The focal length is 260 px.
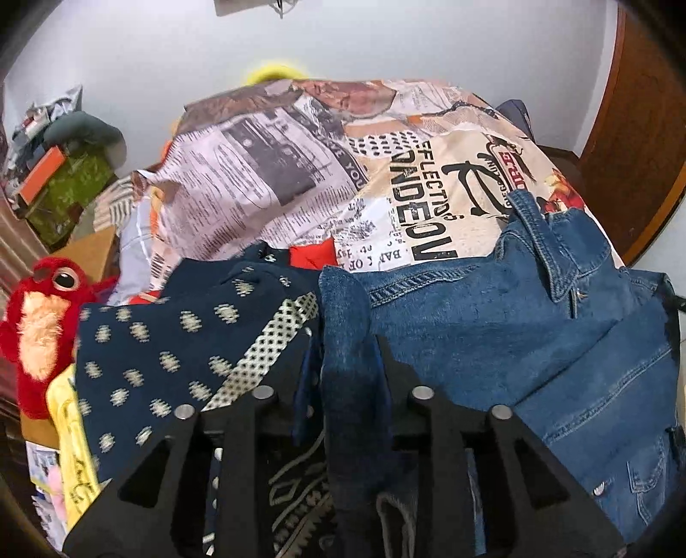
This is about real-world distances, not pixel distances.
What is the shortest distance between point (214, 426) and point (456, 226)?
260 mm

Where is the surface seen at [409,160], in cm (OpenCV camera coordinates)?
(9.5, -17.1, 34.8)

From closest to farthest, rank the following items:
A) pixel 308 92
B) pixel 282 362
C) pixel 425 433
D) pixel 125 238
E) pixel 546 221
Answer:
pixel 425 433 → pixel 282 362 → pixel 546 221 → pixel 125 238 → pixel 308 92

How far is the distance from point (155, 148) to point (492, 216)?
4.853ft

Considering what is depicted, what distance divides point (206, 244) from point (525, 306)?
1.130 feet

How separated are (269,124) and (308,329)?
339 millimetres

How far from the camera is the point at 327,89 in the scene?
0.408 metres

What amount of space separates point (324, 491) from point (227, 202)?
0.975 feet

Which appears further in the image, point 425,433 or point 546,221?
point 546,221

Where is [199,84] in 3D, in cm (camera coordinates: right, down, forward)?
(-64.4, -86.1, 80.0)

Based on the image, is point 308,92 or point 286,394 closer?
point 286,394

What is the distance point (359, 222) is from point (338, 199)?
0.048m

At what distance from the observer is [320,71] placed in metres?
0.890

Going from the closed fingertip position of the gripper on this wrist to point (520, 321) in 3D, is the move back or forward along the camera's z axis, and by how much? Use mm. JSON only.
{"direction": "forward", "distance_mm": 29}

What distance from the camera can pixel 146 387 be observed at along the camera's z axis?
4.10 inches

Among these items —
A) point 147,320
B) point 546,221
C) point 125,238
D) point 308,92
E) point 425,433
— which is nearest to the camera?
point 425,433

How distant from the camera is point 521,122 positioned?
96.4 cm

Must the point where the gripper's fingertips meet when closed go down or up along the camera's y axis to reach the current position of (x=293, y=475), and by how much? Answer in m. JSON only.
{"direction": "down", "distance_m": 0.063}

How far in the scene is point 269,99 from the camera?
355mm

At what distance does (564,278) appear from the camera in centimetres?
16.7

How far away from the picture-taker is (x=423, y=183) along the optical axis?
0.330 metres

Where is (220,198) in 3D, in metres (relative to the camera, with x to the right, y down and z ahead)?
(-0.146, -0.095, 0.278)

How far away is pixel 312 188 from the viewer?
32.9 centimetres

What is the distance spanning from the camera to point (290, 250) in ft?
0.762

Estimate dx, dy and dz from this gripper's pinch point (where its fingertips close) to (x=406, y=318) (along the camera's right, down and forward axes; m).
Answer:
(0.035, -0.012, 0.013)

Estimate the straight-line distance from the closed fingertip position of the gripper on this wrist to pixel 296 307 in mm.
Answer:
32
